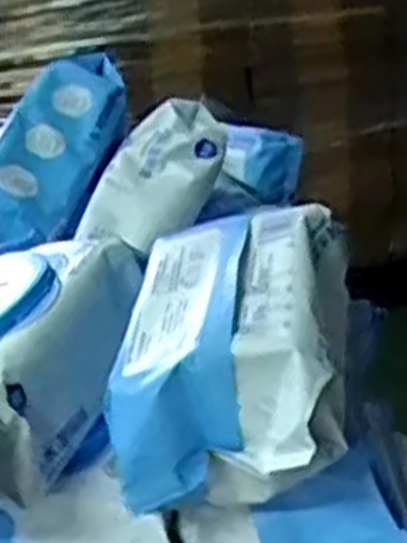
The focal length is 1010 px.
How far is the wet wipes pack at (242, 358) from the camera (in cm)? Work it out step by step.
Edge pixels: (232, 216), (232, 505)
Physical size ≈ 14.4 cm
Size in pixels = 505 - 216 = 289 px
Distance from the camera = focal length × physical size / size in pixels = 1010 × 14.4 / 289 = 50.3 cm
